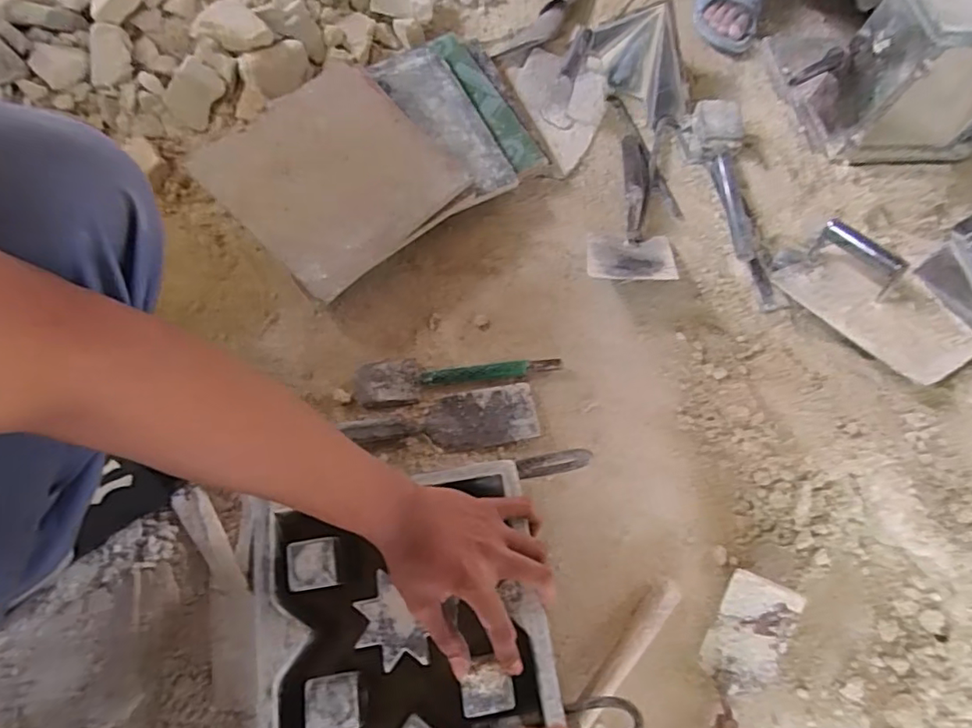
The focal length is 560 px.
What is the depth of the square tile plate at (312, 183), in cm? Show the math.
Edges: (266, 108), (404, 244)
True size parallel to the image plane ≈ 23.9 cm
Apparent size = √((404 − 266)² + (244 − 108)²) = 194 px
Distance = focal length × true size / apparent size = 560 × 23.9 / 194 = 69.0 cm
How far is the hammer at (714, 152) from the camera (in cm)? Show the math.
Edges: (718, 100), (765, 311)
True size parallel to the image plane ≈ 29.3 cm
Apparent size = √((765 − 718)² + (311 − 100)²) = 216 px
Distance = focal length × true size / apparent size = 560 × 29.3 / 216 = 76.0 cm
